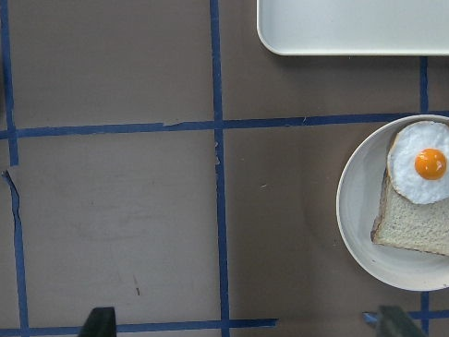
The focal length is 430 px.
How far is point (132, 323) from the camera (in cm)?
51.2
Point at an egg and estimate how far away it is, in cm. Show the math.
Position in the image: (424, 162)
Endpoints: (418, 122), (429, 203)
Size in the image = √((429 − 418)² + (203 − 122)²) = 82 px
Real size ≈ 9.2 cm
Distance from the camera = focal length × real size ÷ size in the image = 430 × 9.2 ÷ 82 = 48.2 cm
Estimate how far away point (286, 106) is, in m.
0.495
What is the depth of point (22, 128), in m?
0.495
